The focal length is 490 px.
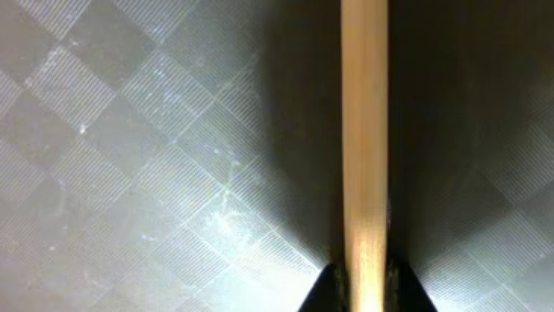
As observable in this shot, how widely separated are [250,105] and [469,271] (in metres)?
0.052

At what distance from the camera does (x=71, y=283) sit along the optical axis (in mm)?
115

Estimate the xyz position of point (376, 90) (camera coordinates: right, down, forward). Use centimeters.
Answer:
(1.6, -1.1, 7.9)

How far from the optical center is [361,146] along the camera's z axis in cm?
8.3

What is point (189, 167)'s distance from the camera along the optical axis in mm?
95

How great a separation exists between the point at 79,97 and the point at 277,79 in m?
0.037

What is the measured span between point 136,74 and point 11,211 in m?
0.044

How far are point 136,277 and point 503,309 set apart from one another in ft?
0.247

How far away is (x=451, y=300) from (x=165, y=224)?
5.8 cm

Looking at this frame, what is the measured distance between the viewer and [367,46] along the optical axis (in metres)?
0.076

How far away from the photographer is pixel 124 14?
0.084m

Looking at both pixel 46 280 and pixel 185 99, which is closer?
pixel 185 99

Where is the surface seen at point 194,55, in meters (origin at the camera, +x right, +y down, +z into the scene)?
(-0.014, -0.017, 0.085)

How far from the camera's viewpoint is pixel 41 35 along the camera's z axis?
9.0 cm

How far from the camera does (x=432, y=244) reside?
0.090 meters

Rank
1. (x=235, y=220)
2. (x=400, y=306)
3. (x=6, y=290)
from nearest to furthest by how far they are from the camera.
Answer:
(x=400, y=306), (x=235, y=220), (x=6, y=290)

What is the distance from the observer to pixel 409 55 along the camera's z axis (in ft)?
0.249

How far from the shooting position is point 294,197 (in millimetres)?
93

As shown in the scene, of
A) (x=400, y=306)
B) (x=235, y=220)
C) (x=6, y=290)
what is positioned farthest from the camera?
(x=6, y=290)

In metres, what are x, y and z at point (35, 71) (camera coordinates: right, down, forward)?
(-0.042, -0.015, 0.093)

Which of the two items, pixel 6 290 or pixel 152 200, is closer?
pixel 152 200

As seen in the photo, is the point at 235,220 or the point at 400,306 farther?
the point at 235,220

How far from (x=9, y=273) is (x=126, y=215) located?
3.4 cm
